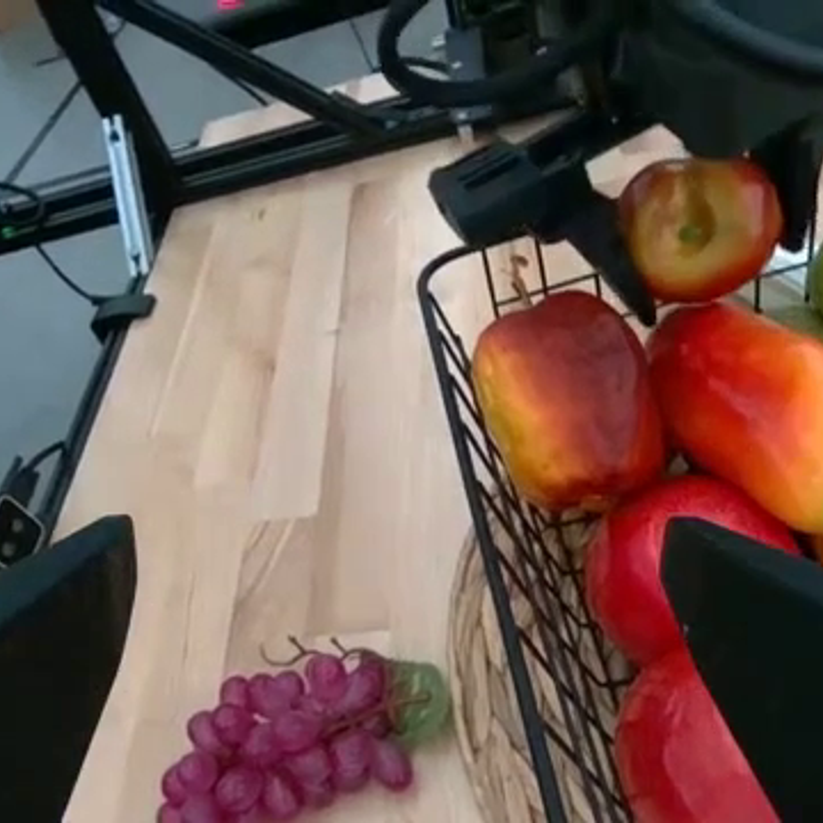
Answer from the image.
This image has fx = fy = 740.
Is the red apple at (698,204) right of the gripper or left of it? right
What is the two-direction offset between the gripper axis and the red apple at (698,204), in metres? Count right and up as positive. [0.129, 0.032]
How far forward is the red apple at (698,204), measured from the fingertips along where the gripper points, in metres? 0.202
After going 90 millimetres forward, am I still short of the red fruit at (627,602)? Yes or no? yes
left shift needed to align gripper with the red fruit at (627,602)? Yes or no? no
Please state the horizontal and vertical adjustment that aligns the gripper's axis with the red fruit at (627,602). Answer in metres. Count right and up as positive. [0.094, -0.102]
